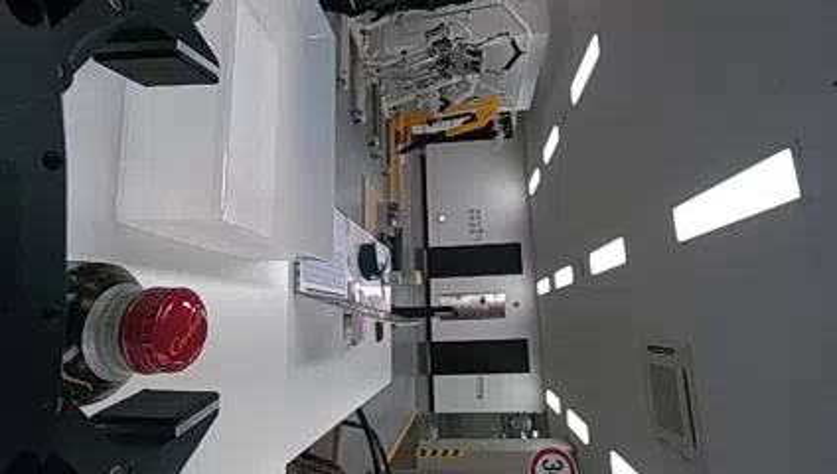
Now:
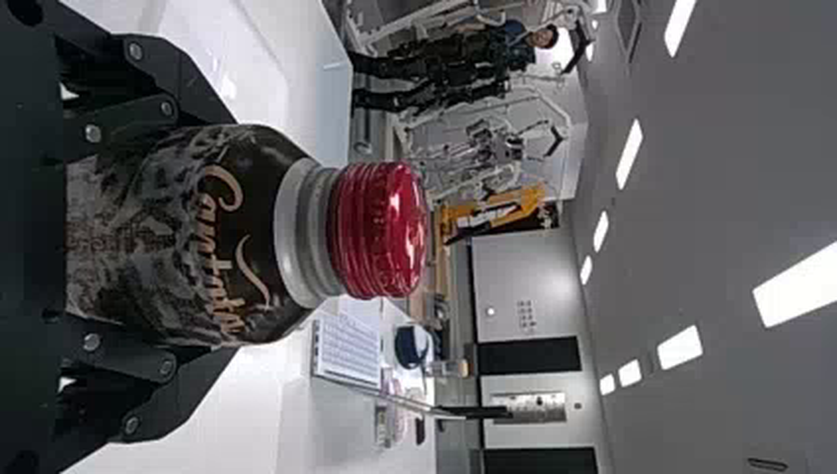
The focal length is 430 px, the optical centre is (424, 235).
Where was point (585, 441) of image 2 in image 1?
[520, 334]
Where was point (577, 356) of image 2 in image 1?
[519, 261]
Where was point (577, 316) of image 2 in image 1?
[522, 225]
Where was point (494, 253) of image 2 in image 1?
[447, 162]
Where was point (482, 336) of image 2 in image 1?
[433, 241]
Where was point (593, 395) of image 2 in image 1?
[530, 295]
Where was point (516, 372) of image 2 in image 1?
[462, 275]
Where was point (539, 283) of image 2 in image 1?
[490, 192]
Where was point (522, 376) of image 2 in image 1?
[467, 278]
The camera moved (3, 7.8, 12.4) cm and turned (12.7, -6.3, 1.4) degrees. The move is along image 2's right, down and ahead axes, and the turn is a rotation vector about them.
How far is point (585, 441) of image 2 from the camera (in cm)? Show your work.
Match in image 1: (520, 334)
Lens distortion: small
With the camera's turn undone = (520, 334) rotated by (-12.7, 6.3, -1.4) degrees = (585, 444)
Disparity in y = 444 - 441 = 3 px, too small to triangulate
Depth by eye ≈ 706.8 cm
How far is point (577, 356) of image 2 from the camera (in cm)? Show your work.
Match in image 1: (519, 261)
Lens distortion: small
With the camera's turn undone = (519, 261) rotated by (-12.7, 6.3, -1.4) degrees = (577, 359)
Disparity in y = 359 - 356 = 3 px, too small to triangulate
Depth by eye ≈ 735.5 cm
